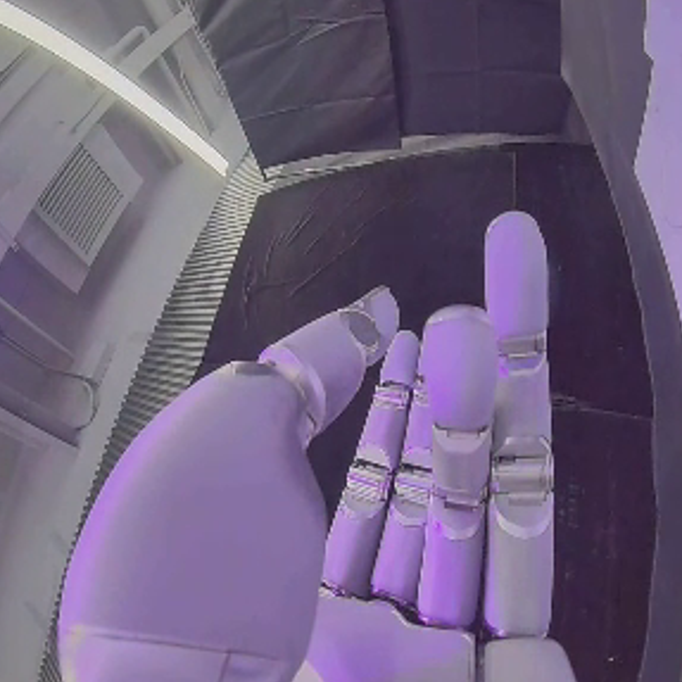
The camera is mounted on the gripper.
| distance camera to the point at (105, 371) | 137.1 cm |
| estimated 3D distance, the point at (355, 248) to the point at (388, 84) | 56.3 cm |
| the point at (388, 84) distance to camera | 111.3 cm |
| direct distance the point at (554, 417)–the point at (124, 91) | 188.0 cm |
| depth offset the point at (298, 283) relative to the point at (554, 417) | 38.9 cm |
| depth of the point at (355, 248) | 106.4 cm |
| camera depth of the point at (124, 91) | 113.0 cm |
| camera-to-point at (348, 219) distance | 114.3 cm |
